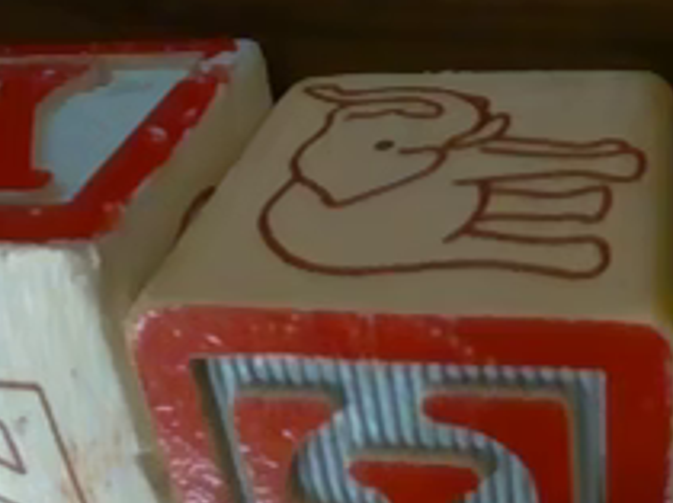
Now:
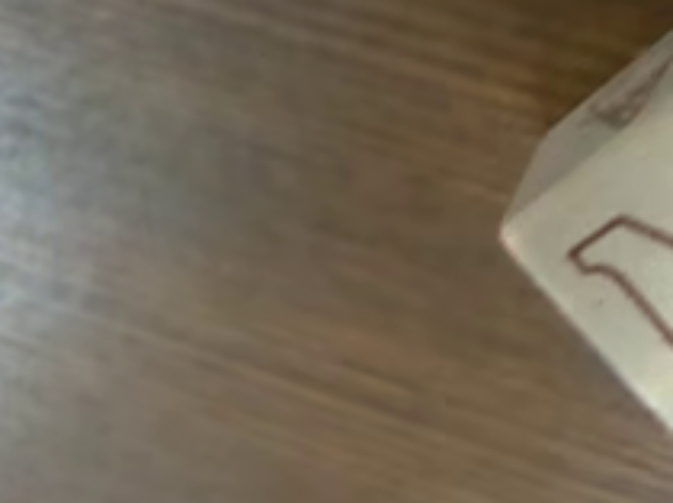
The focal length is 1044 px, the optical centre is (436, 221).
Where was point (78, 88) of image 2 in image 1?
out of view
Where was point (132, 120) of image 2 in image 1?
out of view
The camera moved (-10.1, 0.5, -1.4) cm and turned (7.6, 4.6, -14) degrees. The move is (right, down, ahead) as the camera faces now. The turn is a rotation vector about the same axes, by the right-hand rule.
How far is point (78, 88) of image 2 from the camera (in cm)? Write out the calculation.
In image 1: out of view, so can't triangulate
Estimated depth ≈ 12.5 cm
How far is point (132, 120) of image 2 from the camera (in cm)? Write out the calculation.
In image 1: out of view, so can't triangulate
Estimated depth ≈ 12.5 cm
